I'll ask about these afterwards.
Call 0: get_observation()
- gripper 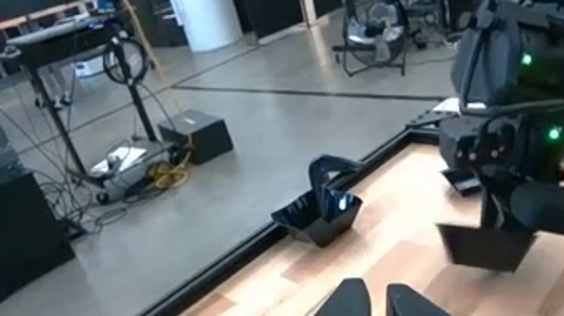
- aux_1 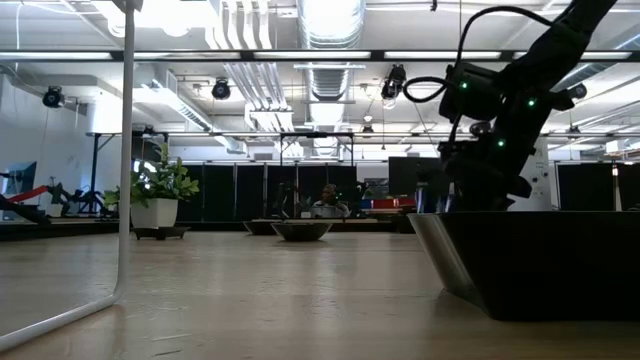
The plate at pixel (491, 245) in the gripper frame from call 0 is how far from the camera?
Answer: 47 centimeters
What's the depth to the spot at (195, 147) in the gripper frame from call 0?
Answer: 347 centimeters
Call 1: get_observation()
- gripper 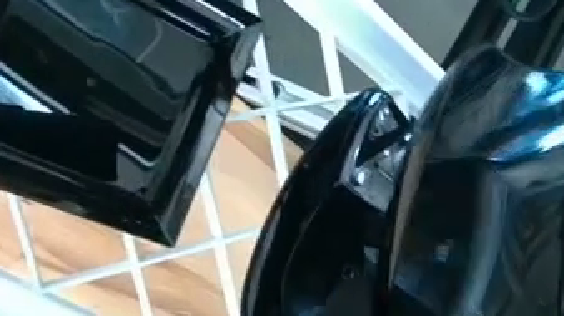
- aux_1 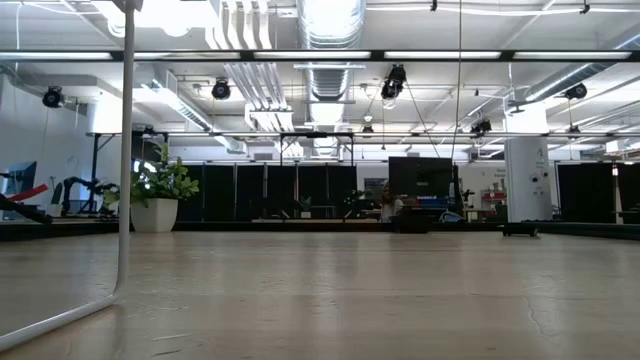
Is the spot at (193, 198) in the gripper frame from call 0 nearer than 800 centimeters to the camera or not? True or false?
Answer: True
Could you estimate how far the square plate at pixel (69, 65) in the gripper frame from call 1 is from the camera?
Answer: 13 centimeters
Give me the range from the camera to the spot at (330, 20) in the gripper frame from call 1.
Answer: 17 centimeters
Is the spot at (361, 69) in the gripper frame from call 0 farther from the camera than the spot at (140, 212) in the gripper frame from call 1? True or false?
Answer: True
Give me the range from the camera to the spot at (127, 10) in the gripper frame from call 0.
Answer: 326 centimeters
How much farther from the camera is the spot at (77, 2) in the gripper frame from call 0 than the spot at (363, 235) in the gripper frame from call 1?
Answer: 304 centimeters
